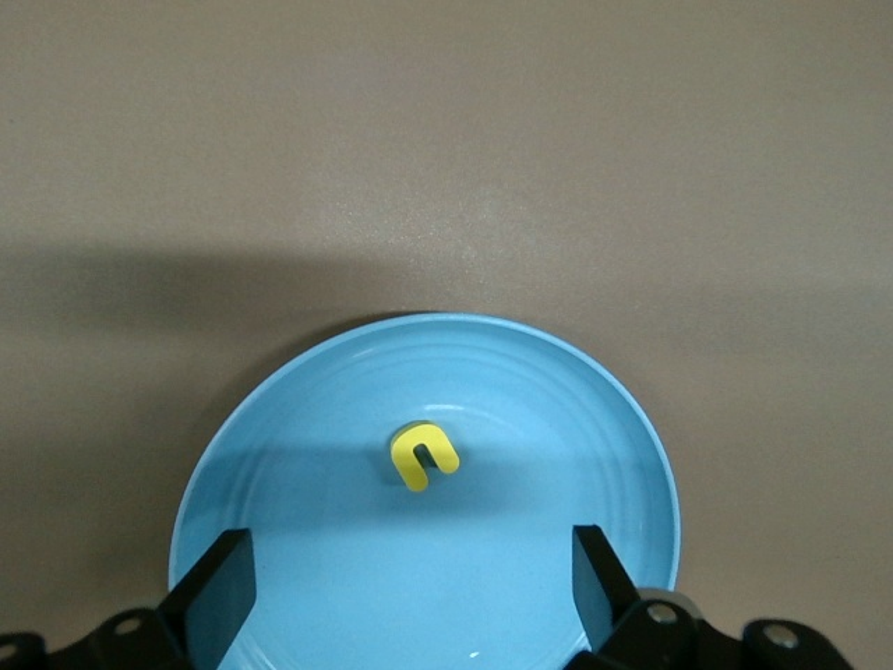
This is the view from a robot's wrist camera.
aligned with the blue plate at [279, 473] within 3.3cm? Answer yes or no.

No.

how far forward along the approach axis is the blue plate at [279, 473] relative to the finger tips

It's 4.5cm.

